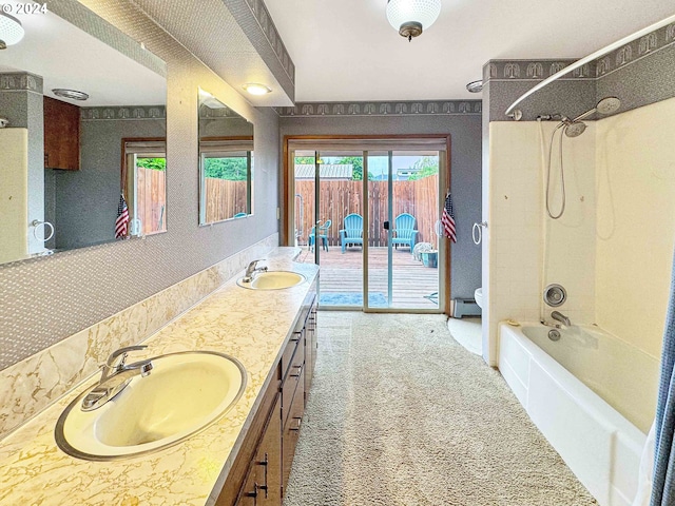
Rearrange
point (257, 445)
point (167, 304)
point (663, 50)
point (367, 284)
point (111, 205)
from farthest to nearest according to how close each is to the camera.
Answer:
point (367, 284) > point (663, 50) > point (167, 304) > point (111, 205) > point (257, 445)

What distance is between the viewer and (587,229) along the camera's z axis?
9.09 feet

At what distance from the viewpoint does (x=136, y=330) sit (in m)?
1.28

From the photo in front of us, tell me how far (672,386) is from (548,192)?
2239 millimetres

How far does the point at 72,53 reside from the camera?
100 cm

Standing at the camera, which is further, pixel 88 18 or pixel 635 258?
pixel 635 258

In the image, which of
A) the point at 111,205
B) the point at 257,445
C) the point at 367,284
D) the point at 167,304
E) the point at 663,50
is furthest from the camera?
the point at 367,284

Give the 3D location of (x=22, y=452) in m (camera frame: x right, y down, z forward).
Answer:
(-0.66, 0.42, 0.72)

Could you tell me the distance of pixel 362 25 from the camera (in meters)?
2.22

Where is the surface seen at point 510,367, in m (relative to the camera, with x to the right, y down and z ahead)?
(1.30, 0.85, 2.54)

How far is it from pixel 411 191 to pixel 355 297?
155cm

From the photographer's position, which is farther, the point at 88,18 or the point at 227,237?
the point at 227,237

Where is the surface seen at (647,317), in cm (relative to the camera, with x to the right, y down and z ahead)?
(209, 44, 230)

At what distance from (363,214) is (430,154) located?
1.10 metres

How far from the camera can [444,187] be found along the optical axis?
414cm

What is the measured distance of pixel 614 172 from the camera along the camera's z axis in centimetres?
257

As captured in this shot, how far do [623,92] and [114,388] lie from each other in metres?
3.46

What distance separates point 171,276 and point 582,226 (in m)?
3.03

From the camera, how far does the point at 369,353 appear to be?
124 inches

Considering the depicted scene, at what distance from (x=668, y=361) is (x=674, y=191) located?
183 centimetres

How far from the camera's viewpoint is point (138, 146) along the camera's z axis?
4.37ft

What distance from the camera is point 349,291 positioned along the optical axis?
4551 millimetres

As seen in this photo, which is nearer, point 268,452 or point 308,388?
point 268,452
